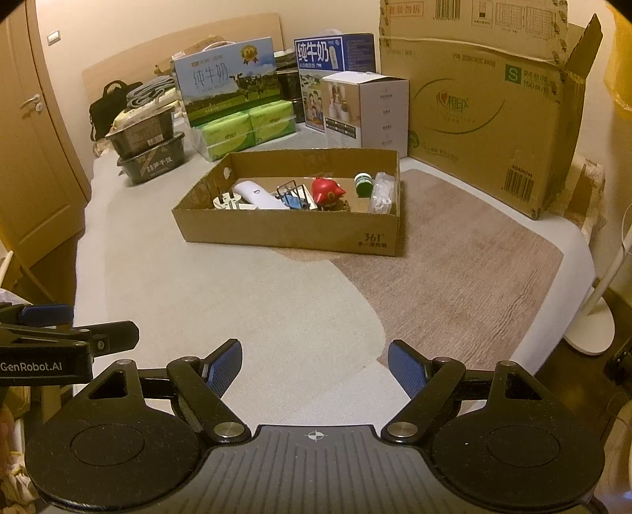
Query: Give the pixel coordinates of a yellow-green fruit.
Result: The camera can't see the yellow-green fruit from here.
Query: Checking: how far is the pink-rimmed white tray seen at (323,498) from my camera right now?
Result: I don't see the pink-rimmed white tray anywhere in the frame.
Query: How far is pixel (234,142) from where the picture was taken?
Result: Roughly 697 mm.
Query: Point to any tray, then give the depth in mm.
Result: (288,233), 397 mm
